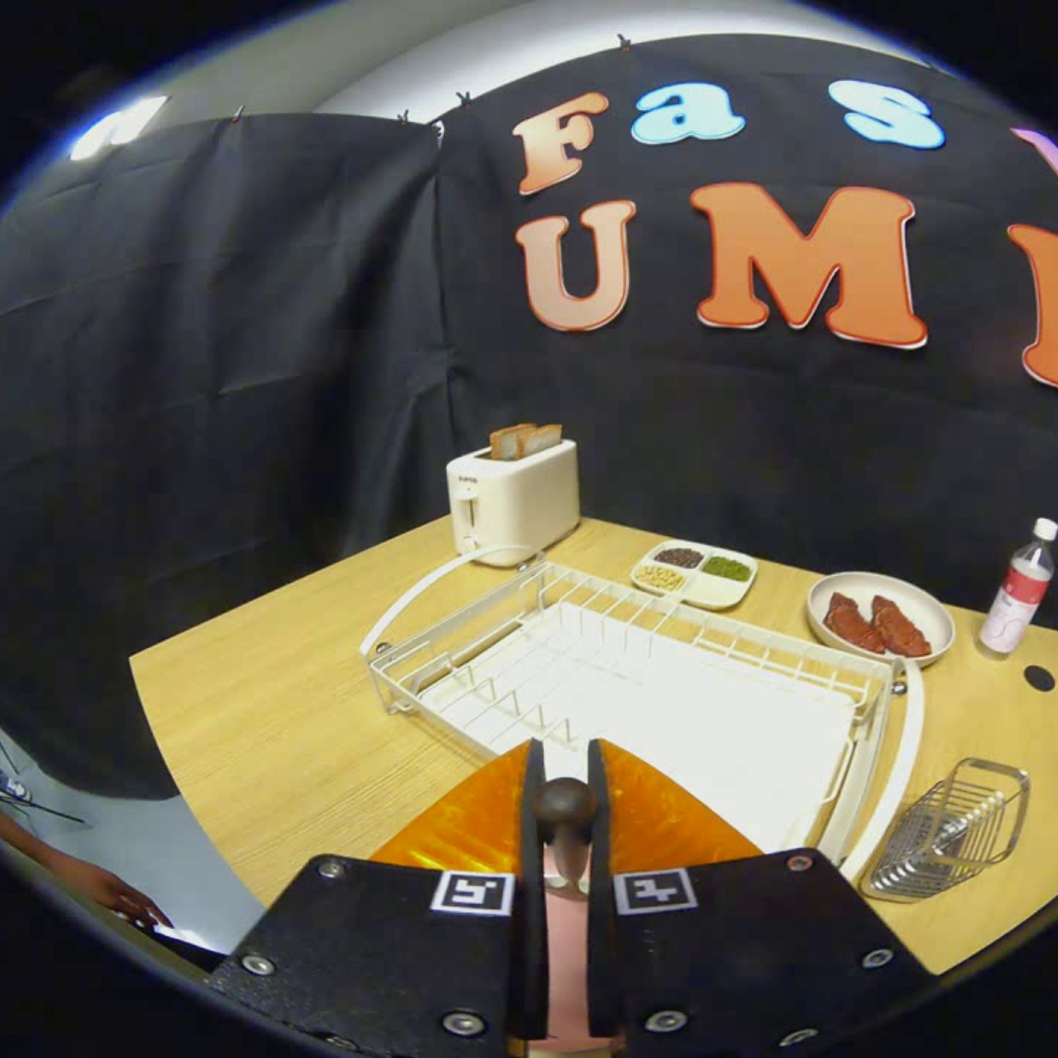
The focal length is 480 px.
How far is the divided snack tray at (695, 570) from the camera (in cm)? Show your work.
Real span ≈ 15.2 cm
Edges: (639, 561), (751, 587)
Span in pixels = √((751 − 639)² + (587 − 561)²) = 115 px
Distance from the camera = focal length × real span / span in pixels = 480 × 15.2 / 115 = 63.4 cm
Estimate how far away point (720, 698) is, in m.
0.393
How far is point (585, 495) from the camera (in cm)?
95.0
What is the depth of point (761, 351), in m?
0.604
